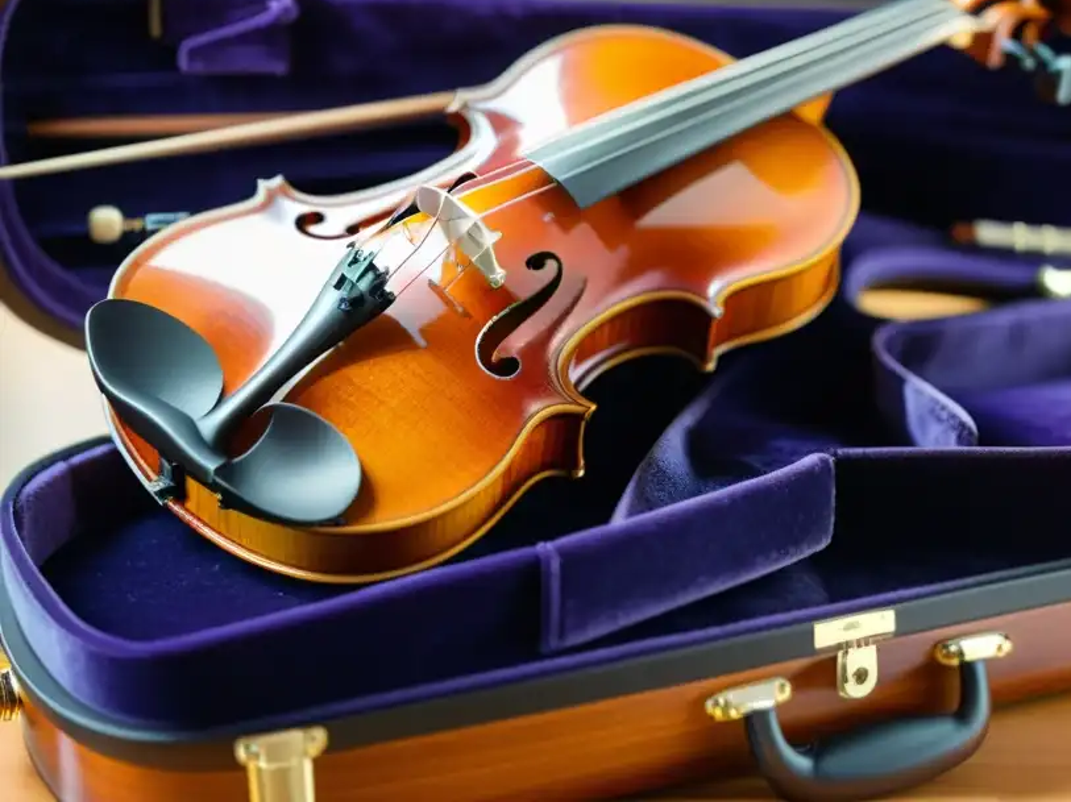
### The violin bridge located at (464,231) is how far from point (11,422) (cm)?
Close to 35.3 centimeters.

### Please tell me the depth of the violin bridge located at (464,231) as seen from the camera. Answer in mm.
Depth: 863 millimeters.

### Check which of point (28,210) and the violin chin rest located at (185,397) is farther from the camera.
It's point (28,210).

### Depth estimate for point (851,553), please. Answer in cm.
The camera is 90.7 centimeters from point (851,553).

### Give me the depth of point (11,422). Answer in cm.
110.6 centimeters or so.

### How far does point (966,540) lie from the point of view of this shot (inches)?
Point (966,540) sits about 35.5 inches away.

